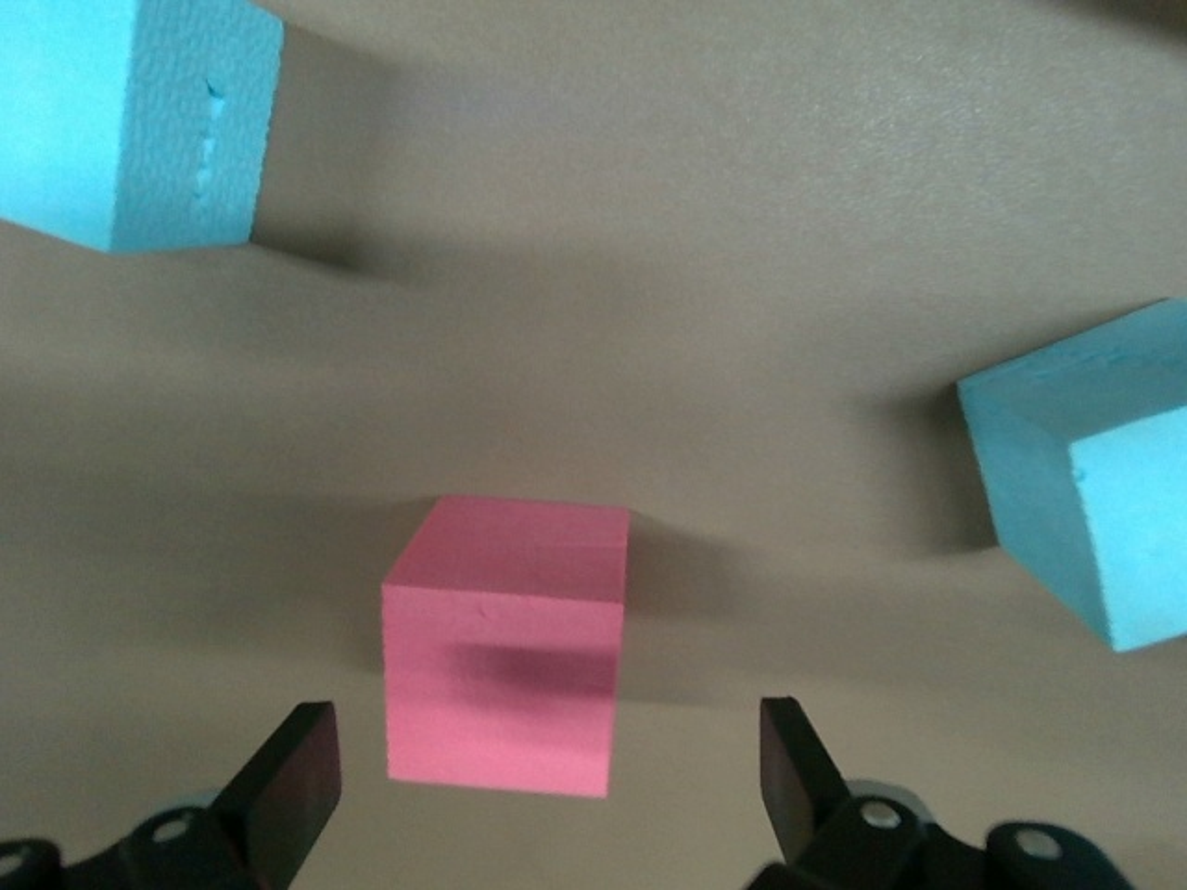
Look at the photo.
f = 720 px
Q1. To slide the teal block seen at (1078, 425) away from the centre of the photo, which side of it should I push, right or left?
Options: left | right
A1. left

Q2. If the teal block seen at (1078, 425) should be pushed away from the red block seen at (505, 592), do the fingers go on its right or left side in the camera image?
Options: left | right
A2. left

